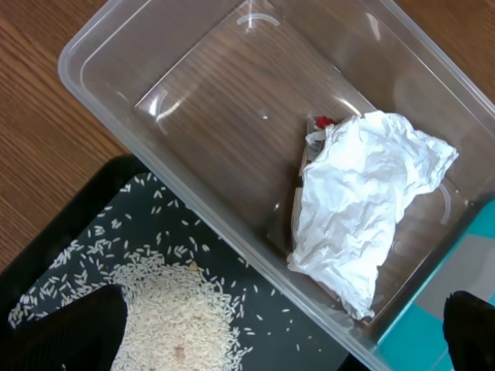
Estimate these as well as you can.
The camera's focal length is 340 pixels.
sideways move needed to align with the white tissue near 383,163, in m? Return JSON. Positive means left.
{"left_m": -0.080}
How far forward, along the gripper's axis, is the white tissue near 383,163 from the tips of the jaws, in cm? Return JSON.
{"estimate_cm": 18.6}
